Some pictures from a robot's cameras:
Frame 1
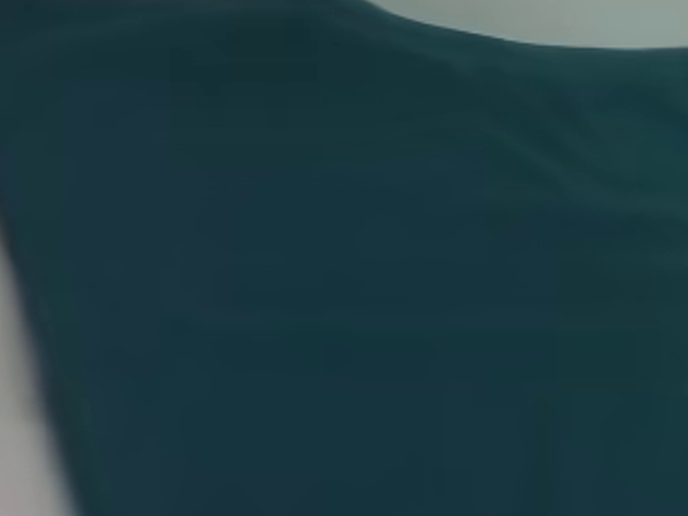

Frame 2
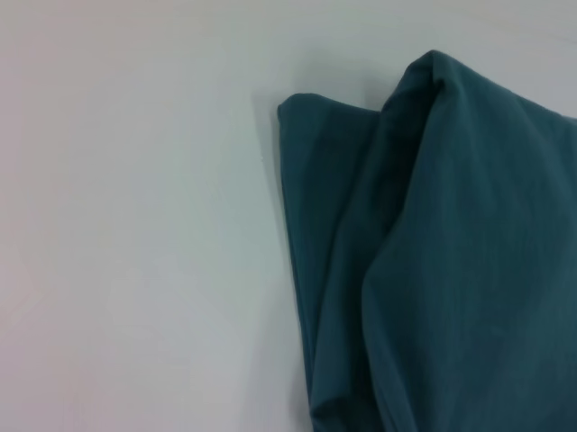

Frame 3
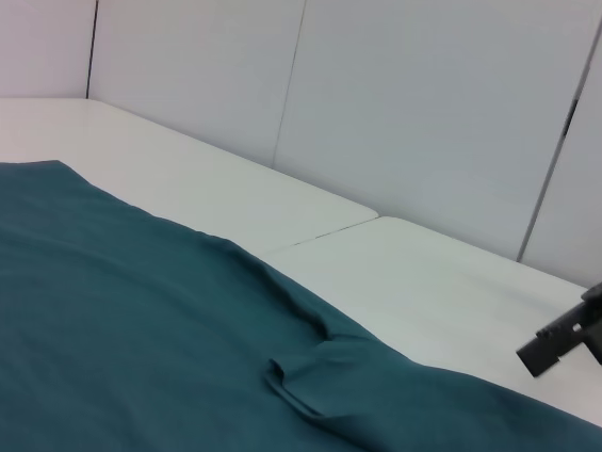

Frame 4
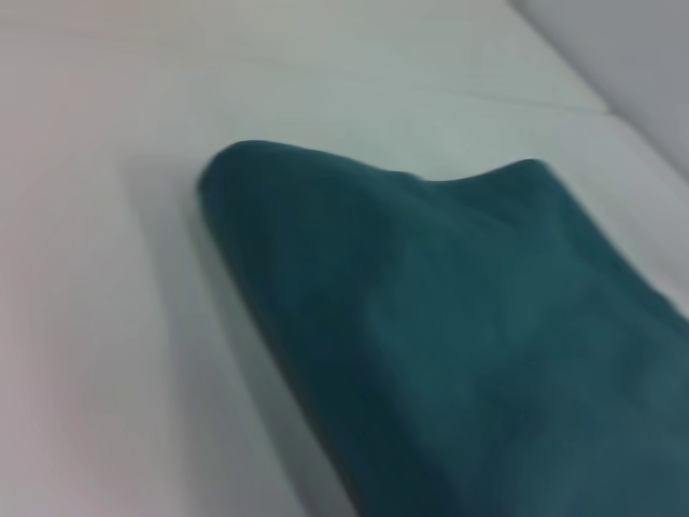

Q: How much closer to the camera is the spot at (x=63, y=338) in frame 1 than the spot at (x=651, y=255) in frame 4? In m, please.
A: 0.109 m
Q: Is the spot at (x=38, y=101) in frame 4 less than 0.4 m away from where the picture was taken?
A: yes
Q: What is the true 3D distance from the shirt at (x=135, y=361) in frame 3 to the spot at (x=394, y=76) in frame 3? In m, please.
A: about 0.557 m
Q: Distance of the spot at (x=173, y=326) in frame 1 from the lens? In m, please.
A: about 0.417 m
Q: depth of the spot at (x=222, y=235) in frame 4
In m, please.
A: about 0.266 m
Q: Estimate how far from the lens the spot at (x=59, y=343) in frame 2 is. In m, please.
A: about 0.187 m
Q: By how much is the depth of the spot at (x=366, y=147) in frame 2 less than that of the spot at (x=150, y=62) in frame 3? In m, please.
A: 0.754 m
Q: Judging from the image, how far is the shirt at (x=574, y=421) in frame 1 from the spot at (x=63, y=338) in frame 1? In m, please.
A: about 0.147 m
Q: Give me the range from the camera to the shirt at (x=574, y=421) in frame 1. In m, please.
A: about 0.425 m
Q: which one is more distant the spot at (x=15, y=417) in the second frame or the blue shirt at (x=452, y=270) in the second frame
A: the blue shirt at (x=452, y=270) in the second frame
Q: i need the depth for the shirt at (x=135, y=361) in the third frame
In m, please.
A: about 0.394 m
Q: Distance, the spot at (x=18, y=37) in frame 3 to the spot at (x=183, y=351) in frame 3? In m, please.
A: about 0.728 m
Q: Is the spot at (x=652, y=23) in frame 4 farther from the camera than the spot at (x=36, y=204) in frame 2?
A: yes
